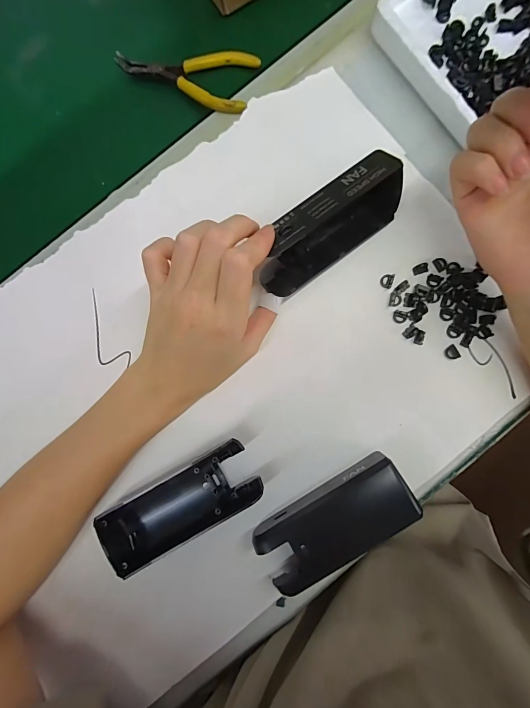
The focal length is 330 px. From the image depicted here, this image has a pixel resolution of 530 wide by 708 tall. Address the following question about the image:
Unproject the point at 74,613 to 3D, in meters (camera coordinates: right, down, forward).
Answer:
(-0.133, 0.182, 0.231)

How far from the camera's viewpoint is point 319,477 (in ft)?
0.79

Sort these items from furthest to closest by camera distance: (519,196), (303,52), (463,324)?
(303,52) → (463,324) → (519,196)

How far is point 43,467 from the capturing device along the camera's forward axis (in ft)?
0.70

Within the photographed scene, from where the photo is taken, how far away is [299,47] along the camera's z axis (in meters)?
0.27

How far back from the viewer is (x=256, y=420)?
0.24m

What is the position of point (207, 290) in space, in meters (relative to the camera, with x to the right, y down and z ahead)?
(-0.032, -0.035, 0.183)

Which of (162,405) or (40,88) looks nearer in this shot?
(162,405)

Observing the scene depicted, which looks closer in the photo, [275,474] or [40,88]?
[275,474]

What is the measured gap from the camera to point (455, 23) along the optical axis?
9.57 inches

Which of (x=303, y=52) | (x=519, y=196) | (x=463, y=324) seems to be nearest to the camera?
(x=519, y=196)

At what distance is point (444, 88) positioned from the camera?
0.24 meters

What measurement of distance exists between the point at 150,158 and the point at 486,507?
496 mm

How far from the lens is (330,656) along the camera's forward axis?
8.17 inches

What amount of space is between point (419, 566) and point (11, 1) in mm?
601

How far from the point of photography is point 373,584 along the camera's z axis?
0.24 meters

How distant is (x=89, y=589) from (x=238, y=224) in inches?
10.74

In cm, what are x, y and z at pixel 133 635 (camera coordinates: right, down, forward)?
(-9.3, 20.0, 23.4)

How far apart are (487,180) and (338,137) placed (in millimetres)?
134

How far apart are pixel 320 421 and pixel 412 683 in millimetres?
155

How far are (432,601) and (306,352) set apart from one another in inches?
7.32

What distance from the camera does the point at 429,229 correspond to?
9.57 inches

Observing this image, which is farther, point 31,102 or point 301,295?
point 31,102
